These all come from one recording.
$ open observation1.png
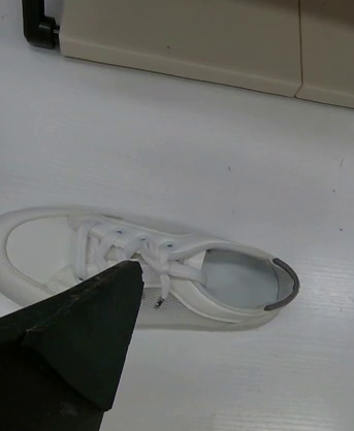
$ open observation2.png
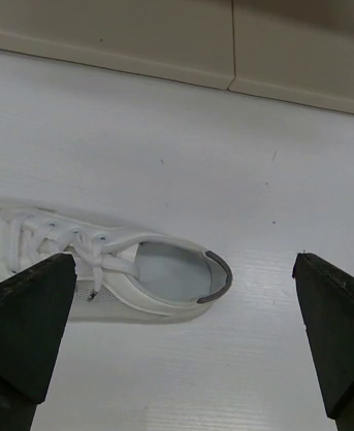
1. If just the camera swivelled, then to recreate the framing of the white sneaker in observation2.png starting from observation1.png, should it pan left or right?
Right.
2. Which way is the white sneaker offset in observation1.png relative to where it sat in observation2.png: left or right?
Right.
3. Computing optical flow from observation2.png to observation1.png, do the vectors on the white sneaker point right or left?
Right.
